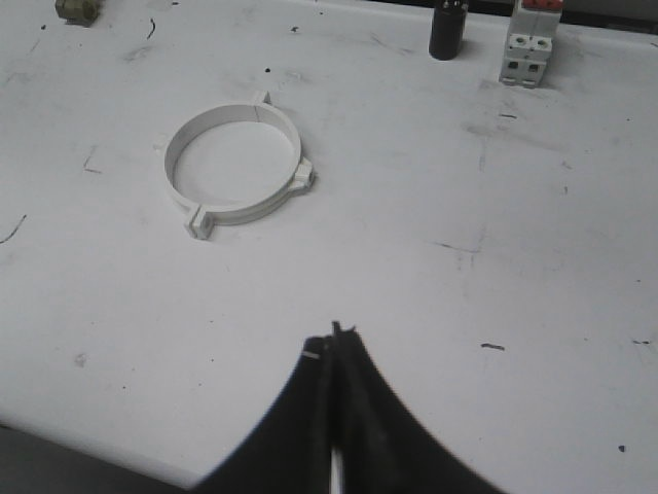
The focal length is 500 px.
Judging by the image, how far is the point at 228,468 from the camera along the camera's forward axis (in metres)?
0.07

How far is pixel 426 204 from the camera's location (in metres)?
0.41

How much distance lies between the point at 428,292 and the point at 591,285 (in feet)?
0.38

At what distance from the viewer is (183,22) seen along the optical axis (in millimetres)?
553

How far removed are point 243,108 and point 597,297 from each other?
12.88 inches

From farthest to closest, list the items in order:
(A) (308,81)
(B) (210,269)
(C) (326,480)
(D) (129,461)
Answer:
1. (A) (308,81)
2. (B) (210,269)
3. (D) (129,461)
4. (C) (326,480)

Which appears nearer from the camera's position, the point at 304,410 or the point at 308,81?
the point at 304,410

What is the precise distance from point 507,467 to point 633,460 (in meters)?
0.08

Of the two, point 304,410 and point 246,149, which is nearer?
point 304,410

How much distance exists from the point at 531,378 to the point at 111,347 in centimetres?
29.3

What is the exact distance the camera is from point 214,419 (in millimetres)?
338

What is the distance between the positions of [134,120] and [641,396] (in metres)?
0.47

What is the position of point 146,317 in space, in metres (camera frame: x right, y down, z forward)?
(-0.134, 0.061, 0.379)

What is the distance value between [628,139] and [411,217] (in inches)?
7.82

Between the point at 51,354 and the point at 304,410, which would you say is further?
the point at 51,354

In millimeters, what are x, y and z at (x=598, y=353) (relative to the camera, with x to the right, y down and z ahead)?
(183, 79, 342)

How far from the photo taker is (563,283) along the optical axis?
0.37 metres

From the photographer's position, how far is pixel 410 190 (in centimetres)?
42.0

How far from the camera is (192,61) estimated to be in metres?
0.52

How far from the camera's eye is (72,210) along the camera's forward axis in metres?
0.43

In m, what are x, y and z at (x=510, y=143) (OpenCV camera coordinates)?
(0.158, -0.078, 0.437)

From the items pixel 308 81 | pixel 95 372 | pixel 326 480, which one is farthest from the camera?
pixel 308 81

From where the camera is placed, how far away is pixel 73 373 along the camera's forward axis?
361 mm
